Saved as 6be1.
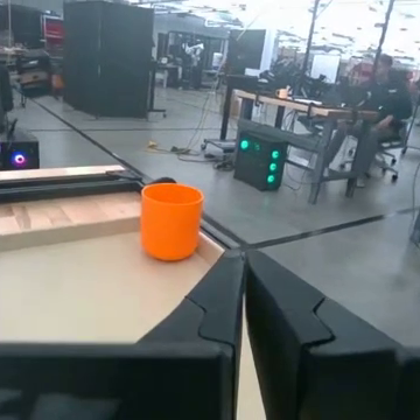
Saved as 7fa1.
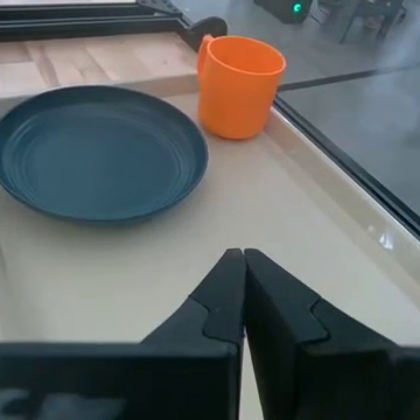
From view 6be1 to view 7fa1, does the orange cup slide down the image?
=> no
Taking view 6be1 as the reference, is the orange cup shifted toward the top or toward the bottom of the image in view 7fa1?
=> toward the top
